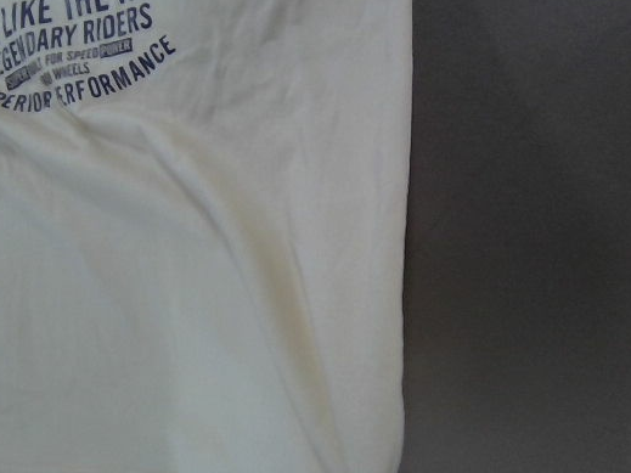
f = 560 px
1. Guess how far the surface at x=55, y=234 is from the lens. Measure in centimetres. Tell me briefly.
From the viewpoint of this photo, the surface at x=55, y=234 is 30.9 centimetres away.
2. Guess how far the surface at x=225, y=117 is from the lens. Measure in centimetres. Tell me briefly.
From the viewpoint of this photo, the surface at x=225, y=117 is 27.2 centimetres away.
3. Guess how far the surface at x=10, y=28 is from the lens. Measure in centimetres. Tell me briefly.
From the viewpoint of this photo, the surface at x=10, y=28 is 31.2 centimetres away.
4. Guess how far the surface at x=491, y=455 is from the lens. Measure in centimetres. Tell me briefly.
From the viewpoint of this photo, the surface at x=491, y=455 is 24.4 centimetres away.
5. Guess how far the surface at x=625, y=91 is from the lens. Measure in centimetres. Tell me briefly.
From the viewpoint of this photo, the surface at x=625, y=91 is 22.0 centimetres away.
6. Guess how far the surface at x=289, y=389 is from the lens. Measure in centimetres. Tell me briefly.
From the viewpoint of this photo, the surface at x=289, y=389 is 22.7 centimetres away.
